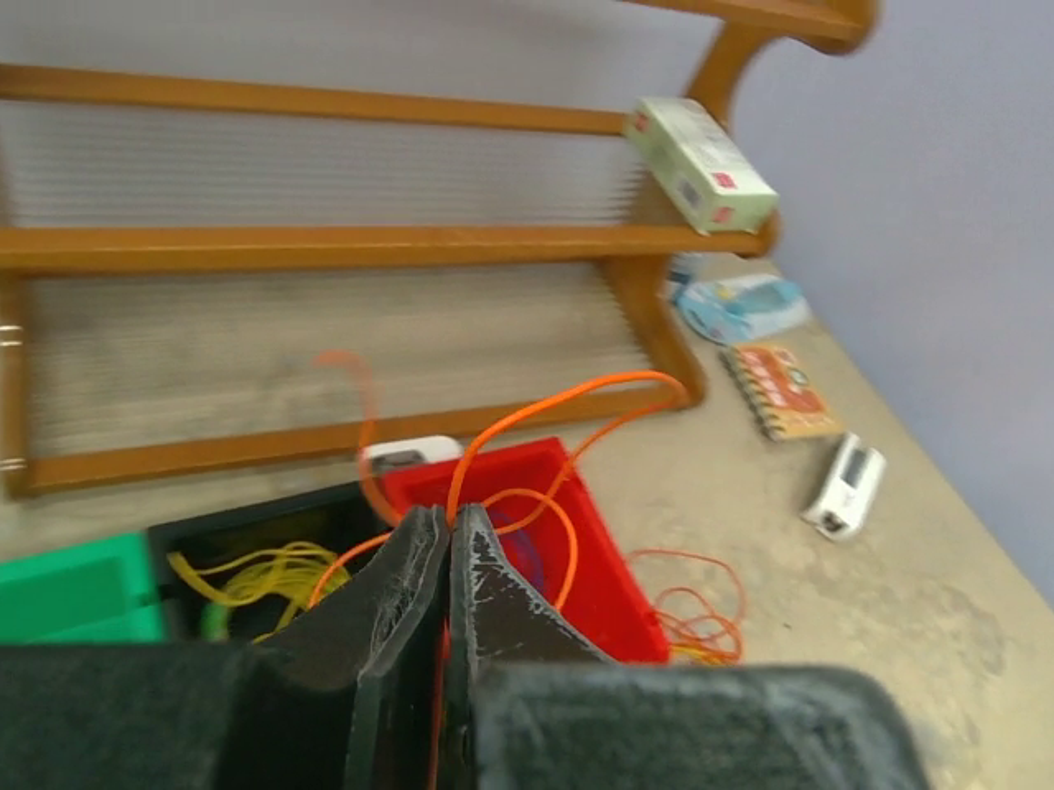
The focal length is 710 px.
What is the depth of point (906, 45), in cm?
66.1
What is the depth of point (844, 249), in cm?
74.8
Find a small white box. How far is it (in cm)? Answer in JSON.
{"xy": [717, 190], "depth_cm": 45.9}
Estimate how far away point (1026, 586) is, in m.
0.606
